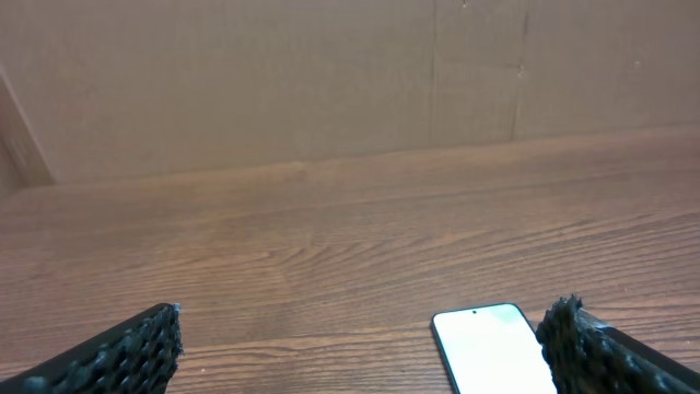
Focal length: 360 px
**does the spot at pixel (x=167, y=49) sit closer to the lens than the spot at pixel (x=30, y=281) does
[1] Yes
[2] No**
[2] No

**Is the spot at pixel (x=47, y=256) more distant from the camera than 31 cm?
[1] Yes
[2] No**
[1] Yes

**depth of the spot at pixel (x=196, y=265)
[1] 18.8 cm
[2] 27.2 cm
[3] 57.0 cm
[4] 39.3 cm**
[4] 39.3 cm

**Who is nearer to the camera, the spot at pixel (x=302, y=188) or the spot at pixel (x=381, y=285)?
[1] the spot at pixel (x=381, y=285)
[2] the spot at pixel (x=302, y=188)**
[1] the spot at pixel (x=381, y=285)

